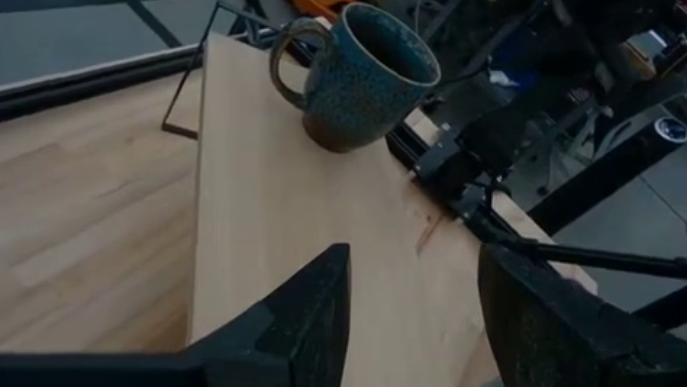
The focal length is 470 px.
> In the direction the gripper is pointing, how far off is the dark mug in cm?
27.3 cm.
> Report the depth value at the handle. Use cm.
36.1 cm.
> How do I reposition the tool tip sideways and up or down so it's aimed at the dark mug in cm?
Left: 1.2 cm / up: 1.5 cm.
